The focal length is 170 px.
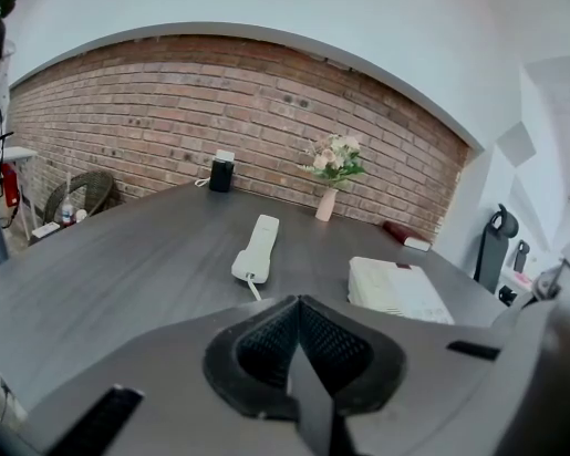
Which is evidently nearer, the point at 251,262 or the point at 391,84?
the point at 251,262

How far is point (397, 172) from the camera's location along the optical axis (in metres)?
0.715

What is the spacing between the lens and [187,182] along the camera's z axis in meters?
0.724

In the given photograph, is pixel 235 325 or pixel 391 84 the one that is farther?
pixel 391 84

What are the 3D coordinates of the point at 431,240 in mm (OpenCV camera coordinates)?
(963, 106, 878)

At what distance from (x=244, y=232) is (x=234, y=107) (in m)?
0.590

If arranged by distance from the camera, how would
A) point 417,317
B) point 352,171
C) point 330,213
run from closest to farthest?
point 417,317, point 352,171, point 330,213

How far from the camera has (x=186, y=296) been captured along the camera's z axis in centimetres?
18.7

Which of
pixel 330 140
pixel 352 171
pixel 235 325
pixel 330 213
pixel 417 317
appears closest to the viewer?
pixel 235 325

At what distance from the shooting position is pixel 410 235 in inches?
25.00

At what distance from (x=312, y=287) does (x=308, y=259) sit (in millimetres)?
85

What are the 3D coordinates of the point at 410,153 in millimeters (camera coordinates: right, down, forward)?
(649, -379, 676)

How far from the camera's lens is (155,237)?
10.39 inches

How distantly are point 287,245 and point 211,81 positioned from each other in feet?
2.570

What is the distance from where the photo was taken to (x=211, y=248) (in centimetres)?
29.3

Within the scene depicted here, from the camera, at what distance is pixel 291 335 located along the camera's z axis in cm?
9.9

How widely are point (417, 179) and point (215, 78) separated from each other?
1.142 metres

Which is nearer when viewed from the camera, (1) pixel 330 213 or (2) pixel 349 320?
(2) pixel 349 320

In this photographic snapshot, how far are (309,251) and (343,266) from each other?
84 millimetres

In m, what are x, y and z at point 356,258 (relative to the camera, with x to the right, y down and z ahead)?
(0.111, 0.049, 0.244)

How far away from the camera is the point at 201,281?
21.7cm

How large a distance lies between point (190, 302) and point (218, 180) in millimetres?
514

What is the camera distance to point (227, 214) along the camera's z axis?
45.4 centimetres
